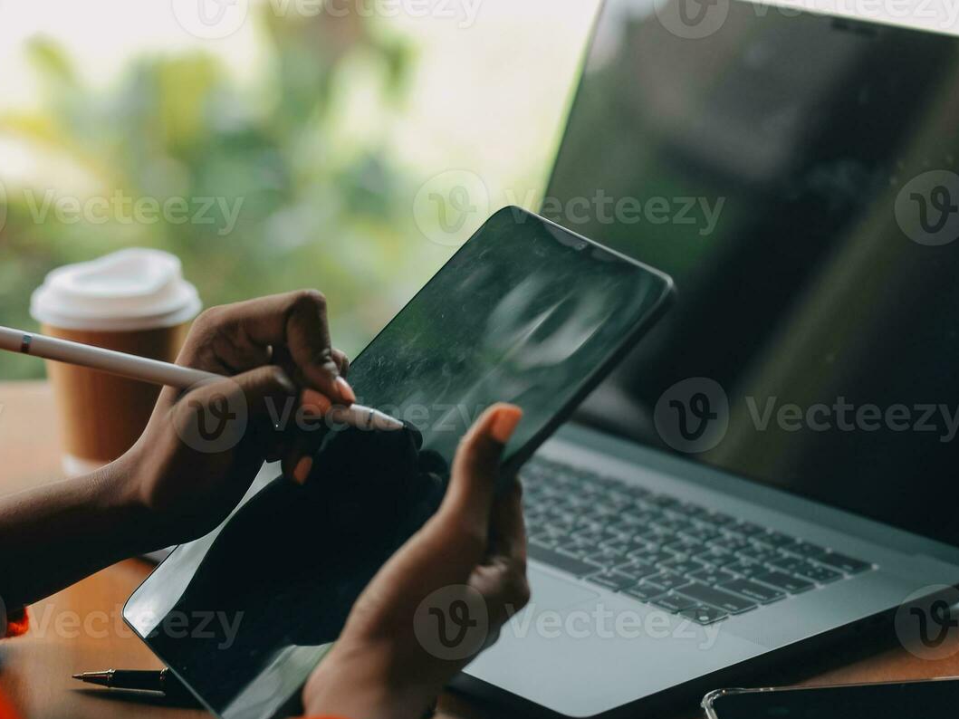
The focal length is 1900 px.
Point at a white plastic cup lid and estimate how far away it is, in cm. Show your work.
Pixel: (117, 292)
Edge pixels: (33, 300), (194, 288)
Size in pixels = √((194 - 33)² + (300 - 288)²) = 161 px
Actual size ≈ 8.0 cm
Depth = focal length × actual size / size in pixels = 1900 × 8.0 / 161 = 94.4 cm
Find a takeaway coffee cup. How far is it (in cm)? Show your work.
Pixel: (117, 323)
Edge pixels: (80, 473), (136, 249)
Size in pixels = √((136 - 80)² + (473 - 249)²) = 231 px
Actual size ≈ 11.5 cm
Depth = focal length × actual size / size in pixels = 1900 × 11.5 / 231 = 94.6 cm
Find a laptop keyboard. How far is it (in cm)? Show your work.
Pixel: (668, 546)
Edge pixels: (524, 506), (873, 567)
Size in pixels = √((873 - 524)² + (567 - 506)²) = 354 px
Actual size ≈ 16.3 cm
Depth = focal length × actual size / size in pixels = 1900 × 16.3 / 354 = 87.5 cm
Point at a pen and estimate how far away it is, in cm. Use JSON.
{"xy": [154, 370], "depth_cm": 77.8}
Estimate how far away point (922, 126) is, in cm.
87.6
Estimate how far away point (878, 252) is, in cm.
88.4
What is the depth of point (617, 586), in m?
0.837
